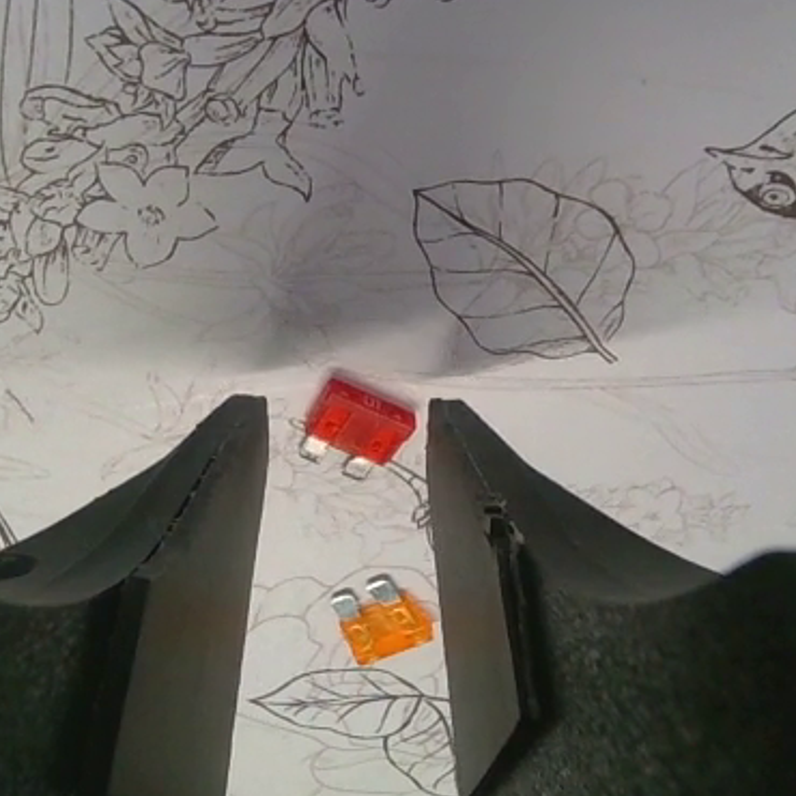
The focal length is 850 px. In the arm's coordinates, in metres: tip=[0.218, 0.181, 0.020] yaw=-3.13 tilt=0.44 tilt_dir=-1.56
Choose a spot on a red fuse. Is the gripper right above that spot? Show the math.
Red fuse: at (356, 420)
Where the gripper would land: (330, 383)
Gap right in the picture ~ 0.005 m
Gap up in the picture ~ -0.008 m
Picture right, in the arm's axes = (cos(yaw), sin(yaw)) = (cos(-3.13), sin(-3.13)) = (-1.000, -0.012)
Picture up, in the arm's axes = (-sin(yaw), cos(yaw)) = (0.012, -1.000)
Move = gap right * picture right + gap up * picture up = 0.005 * (-1.000, -0.012) + (-0.008) * (0.012, -1.000) = (-0.005, 0.008) m
New position = tip + move = (0.218, 0.181) + (-0.005, 0.008) = (0.213, 0.189) m
Distance to move = sqrt((-0.005)**2 + 0.008**2) = 0.009 m
Lined up (within 0.02 m)? 0.009 < 0.02, so yes
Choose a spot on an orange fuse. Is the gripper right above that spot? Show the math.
Orange fuse: at (388, 624)
Where the gripper would land: (330, 383)
Gap right in the picture ~ 0.011 m
Gap up in the picture ~ -0.064 m
Picture right, in the arm's axes = (cos(yaw), sin(yaw)) = (cos(-3.13), sin(-3.13)) = (-1.000, -0.012)
Picture up, in the arm's axes = (-sin(yaw), cos(yaw)) = (0.012, -1.000)
Move = gap right * picture right + gap up * picture up = 0.011 * (-1.000, -0.012) + (-0.064) * (0.012, -1.000) = (-0.012, 0.064) m
New position = tip + move = (0.218, 0.181) + (-0.012, 0.064) = (0.206, 0.245) m
Distance to move = sqrt((-0.012)**2 + 0.064**2) = 0.065 m
Lined up (within 0.02 m)? 0.065 >= 0.02, so no
